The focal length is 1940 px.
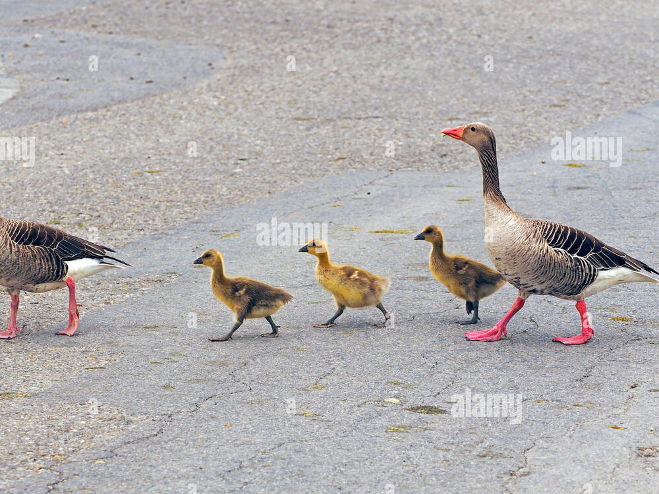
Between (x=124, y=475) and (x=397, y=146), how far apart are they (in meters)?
16.5

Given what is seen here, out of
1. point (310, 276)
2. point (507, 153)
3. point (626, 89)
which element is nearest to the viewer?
point (310, 276)

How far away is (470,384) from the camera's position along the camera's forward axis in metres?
12.8

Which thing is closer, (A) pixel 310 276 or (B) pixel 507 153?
(A) pixel 310 276

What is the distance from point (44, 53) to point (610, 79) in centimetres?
1063

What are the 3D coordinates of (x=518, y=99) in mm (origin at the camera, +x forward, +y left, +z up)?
(30729, -2992, 2326)

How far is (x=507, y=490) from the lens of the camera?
9.98 meters

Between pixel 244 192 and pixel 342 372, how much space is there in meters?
9.67

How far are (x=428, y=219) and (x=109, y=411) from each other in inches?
361

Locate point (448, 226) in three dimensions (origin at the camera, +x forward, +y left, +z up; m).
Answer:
(20.14, -1.23, 0.21)

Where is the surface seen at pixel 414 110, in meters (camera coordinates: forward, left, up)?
(29.55, -1.29, 2.07)

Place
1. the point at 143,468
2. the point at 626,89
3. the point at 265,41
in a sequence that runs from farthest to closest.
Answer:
1. the point at 265,41
2. the point at 626,89
3. the point at 143,468

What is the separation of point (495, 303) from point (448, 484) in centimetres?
662

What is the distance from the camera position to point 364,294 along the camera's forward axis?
49.4ft

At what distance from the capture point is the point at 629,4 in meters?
43.8

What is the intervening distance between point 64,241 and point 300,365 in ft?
7.51

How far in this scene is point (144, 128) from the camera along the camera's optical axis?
27.7 metres

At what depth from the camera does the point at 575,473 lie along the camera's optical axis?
1038 cm

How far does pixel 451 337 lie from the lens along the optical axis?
1473 centimetres

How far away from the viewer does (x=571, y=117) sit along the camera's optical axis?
2895cm

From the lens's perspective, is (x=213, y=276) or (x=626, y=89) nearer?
(x=213, y=276)

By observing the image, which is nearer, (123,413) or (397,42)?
(123,413)

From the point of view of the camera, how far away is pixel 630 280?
1460 centimetres
